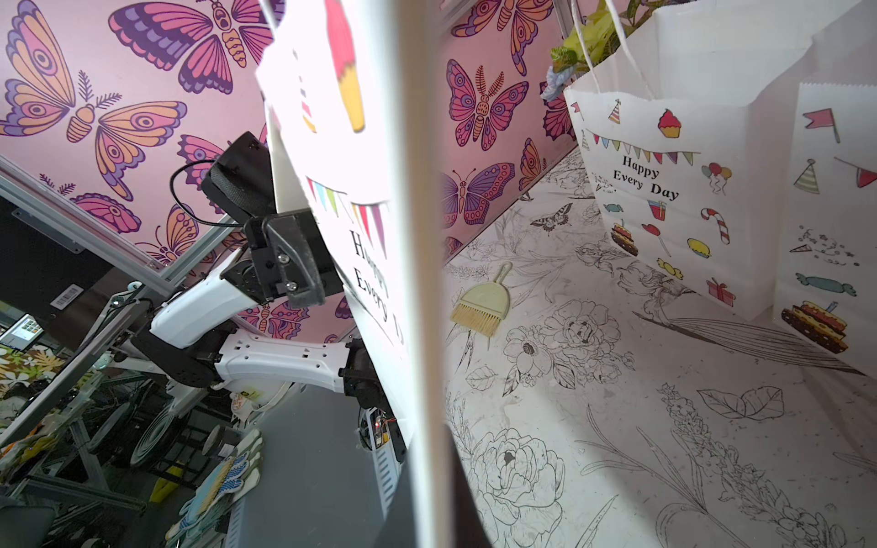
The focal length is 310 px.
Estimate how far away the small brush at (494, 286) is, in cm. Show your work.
Actual size ≈ 15.7 cm
Endpoints: (469, 329), (509, 263)
Size in pixels = √((509 - 469)² + (329 - 263)²) = 77 px
Depth = focal length × actual size / size in pixels = 310 × 15.7 / 77 = 63.2 cm
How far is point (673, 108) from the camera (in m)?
0.267
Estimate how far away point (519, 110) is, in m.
0.766
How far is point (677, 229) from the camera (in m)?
0.363
